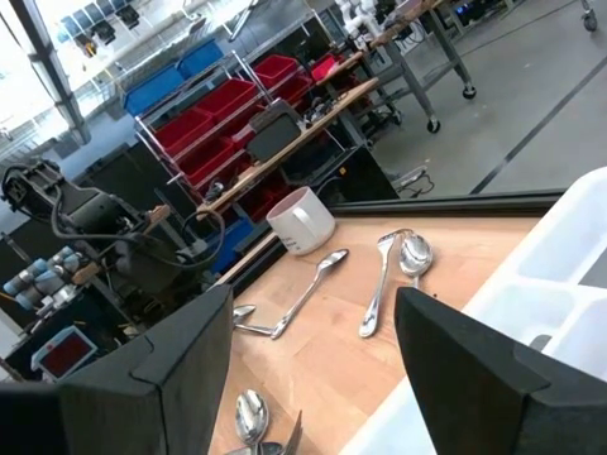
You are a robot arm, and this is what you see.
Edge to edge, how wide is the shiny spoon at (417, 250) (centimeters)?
3.6
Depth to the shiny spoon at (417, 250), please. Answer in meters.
0.452
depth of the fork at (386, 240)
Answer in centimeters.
51.6
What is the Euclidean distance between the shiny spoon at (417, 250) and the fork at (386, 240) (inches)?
2.6
